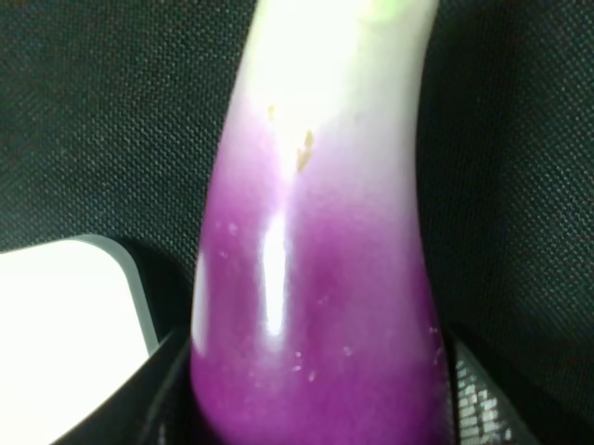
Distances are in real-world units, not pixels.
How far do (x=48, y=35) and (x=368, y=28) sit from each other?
0.123 metres

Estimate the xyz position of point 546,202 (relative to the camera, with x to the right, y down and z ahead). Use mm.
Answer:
(77, -7, 178)

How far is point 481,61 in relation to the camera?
0.169 meters

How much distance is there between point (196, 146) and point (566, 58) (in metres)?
0.114

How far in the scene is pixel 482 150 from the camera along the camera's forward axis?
0.174 metres

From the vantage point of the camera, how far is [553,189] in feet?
0.580

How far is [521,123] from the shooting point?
17.3 centimetres

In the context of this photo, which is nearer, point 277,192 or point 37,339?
point 277,192

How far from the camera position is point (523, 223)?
7.06 inches

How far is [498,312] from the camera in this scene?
0.184m

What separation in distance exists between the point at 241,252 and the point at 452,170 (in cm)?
10.6

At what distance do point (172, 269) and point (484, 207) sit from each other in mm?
101

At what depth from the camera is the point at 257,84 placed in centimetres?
9.1

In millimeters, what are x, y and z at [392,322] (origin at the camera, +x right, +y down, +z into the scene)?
(15, 15, 89)

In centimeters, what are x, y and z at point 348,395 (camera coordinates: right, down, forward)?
(0.7, 2.6, 8.5)

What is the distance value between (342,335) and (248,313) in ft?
0.049

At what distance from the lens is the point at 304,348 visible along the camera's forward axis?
0.085 m

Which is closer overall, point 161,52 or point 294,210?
point 294,210

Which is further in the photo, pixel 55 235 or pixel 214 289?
pixel 55 235

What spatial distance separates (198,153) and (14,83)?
5.9 centimetres

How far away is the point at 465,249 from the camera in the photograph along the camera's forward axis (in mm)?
180
